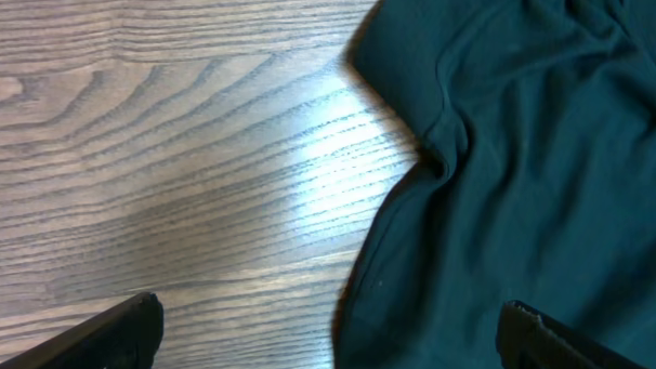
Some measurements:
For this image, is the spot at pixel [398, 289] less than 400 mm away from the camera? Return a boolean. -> True
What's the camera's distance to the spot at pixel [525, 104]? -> Around 22.0 cm.
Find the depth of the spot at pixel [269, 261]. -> Around 20.1 cm.
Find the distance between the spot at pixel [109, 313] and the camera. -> Around 7.8 cm.
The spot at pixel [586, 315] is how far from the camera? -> Around 22.5 cm.
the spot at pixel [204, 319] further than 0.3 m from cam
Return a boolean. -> False
